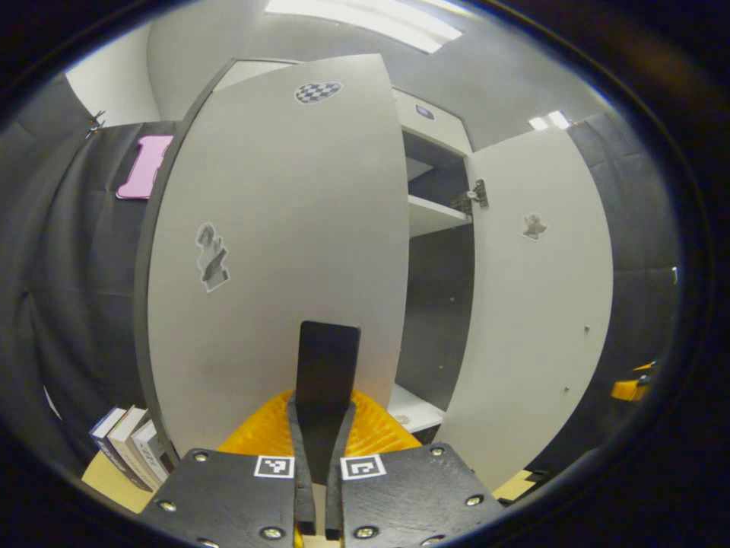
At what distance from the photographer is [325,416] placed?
0.11 m

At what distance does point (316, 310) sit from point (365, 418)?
0.12 meters

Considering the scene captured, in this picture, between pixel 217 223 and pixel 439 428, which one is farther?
pixel 439 428

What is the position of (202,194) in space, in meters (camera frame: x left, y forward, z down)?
(0.132, 0.161, -0.078)

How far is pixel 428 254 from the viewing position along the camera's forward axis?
1.925 ft

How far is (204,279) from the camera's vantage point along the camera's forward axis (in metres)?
0.16

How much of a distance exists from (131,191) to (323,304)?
0.87m

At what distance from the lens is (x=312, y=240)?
0.20 metres

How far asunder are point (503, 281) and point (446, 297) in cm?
16.1

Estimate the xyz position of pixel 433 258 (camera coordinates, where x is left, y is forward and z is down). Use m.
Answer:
(-0.166, 0.572, -0.042)

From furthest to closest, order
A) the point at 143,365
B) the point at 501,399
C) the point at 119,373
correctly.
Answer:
the point at 119,373, the point at 501,399, the point at 143,365

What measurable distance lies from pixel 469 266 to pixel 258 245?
41.3cm

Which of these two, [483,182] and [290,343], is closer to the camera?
[290,343]

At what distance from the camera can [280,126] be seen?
0.634ft

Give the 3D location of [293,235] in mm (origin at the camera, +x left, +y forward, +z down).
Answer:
(59, 196, -37)

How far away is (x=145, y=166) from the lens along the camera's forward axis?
1.678 ft

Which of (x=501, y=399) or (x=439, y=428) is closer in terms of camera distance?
(x=501, y=399)

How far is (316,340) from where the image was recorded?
0.400 feet

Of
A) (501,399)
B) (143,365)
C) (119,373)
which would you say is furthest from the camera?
(119,373)

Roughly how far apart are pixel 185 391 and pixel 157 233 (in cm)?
16.3

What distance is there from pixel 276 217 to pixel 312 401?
0.16m

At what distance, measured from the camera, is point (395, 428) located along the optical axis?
9.4 centimetres

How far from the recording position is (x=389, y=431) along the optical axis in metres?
0.09
